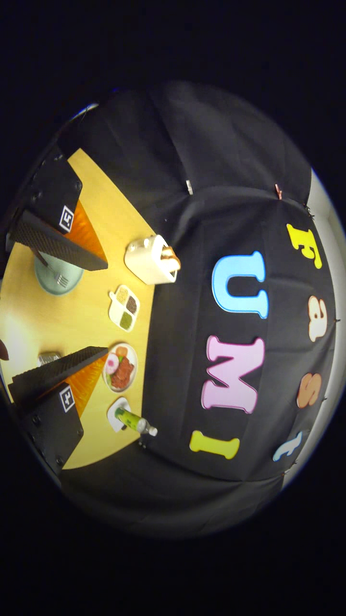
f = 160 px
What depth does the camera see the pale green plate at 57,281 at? about 319 millimeters
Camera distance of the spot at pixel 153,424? about 720 millimeters
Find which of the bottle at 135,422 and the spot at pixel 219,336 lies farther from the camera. the spot at pixel 219,336
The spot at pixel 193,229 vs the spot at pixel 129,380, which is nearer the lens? the spot at pixel 129,380
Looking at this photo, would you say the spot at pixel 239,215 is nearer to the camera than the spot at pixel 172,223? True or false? true
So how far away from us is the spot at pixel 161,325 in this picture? about 778 millimeters
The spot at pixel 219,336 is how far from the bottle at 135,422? about 514 millimeters
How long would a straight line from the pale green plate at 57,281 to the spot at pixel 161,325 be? about 573 millimeters
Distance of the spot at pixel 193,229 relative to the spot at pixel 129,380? about 841 millimeters
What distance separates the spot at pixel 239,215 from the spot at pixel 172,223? about 452 millimeters
